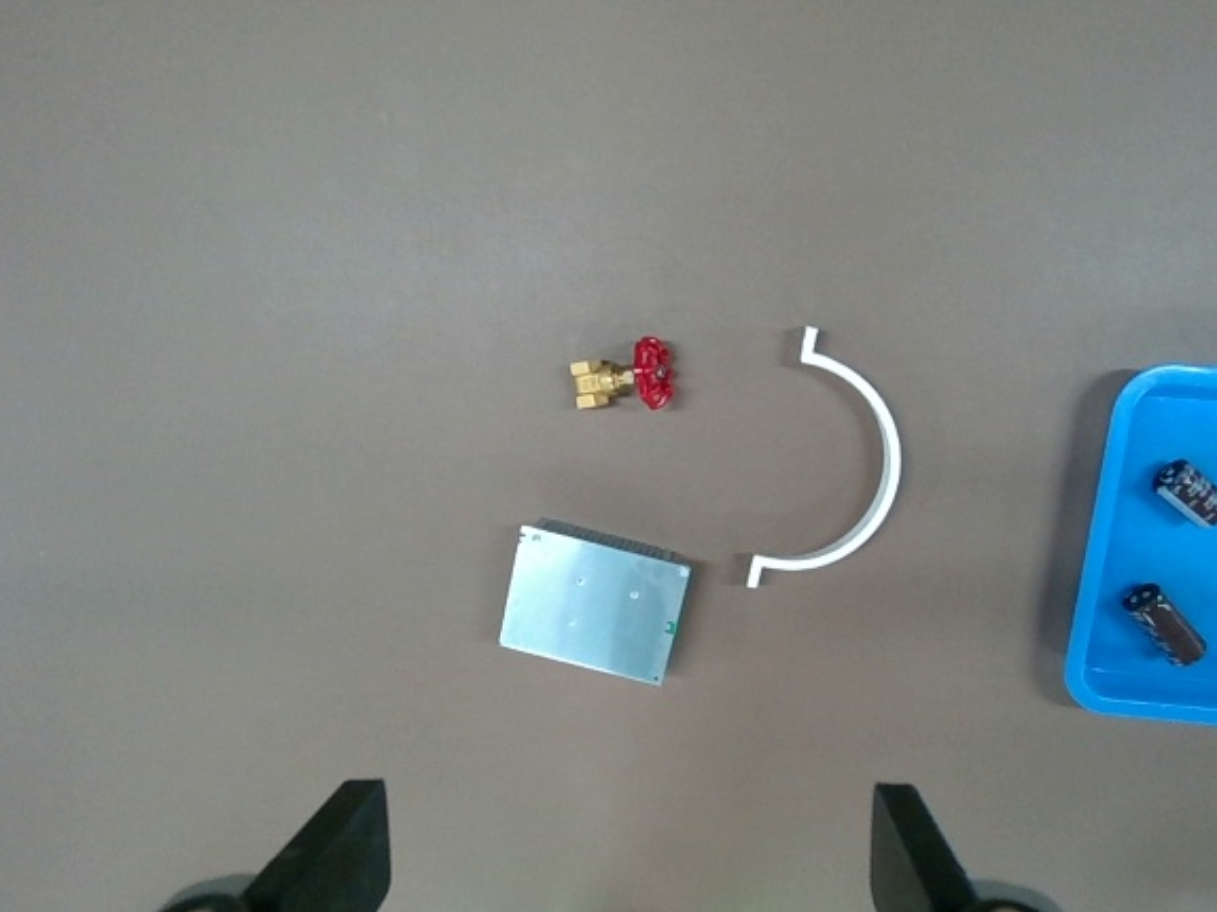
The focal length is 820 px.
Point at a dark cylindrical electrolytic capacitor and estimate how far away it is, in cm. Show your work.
Pixel: (1152, 609)
Opposite edges: (1133, 587), (1197, 661)
Size in the image = √((1197 − 1133)² + (661 − 587)²) = 98 px
Real size ≈ 7.2 cm
Distance = focal length × real size ÷ size in the image = 820 × 7.2 ÷ 98 = 60.2 cm
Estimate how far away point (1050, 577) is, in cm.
63.2
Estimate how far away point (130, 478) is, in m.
0.663
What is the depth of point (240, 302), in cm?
62.8
